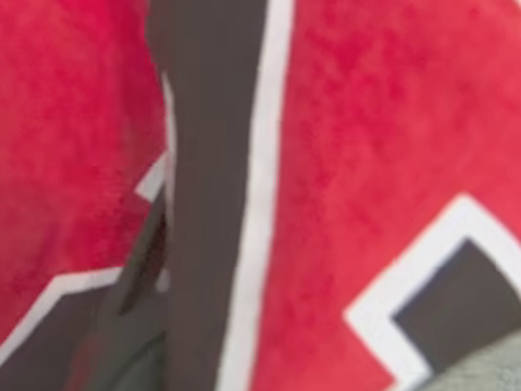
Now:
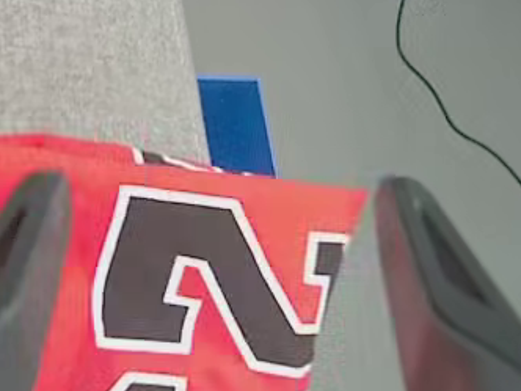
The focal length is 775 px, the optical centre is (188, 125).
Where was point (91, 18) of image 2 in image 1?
out of view
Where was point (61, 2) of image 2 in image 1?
out of view
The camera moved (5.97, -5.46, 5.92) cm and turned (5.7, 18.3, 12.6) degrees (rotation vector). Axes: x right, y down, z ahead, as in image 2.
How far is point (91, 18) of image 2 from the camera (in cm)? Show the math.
Same point in image 1: out of view, so can't triangulate
Estimated depth: about 26.5 cm
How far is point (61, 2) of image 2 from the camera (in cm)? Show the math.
Same point in image 1: out of view, so can't triangulate
Estimated depth: about 25.8 cm
